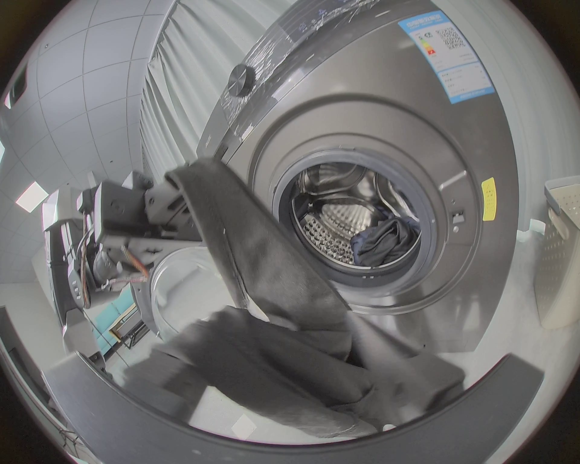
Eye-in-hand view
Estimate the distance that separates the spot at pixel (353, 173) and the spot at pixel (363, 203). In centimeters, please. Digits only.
10.8
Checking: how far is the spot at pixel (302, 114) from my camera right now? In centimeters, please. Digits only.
19.6
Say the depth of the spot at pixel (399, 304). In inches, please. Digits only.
11.1
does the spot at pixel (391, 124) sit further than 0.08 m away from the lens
yes
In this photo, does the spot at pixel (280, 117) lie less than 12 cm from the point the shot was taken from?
no
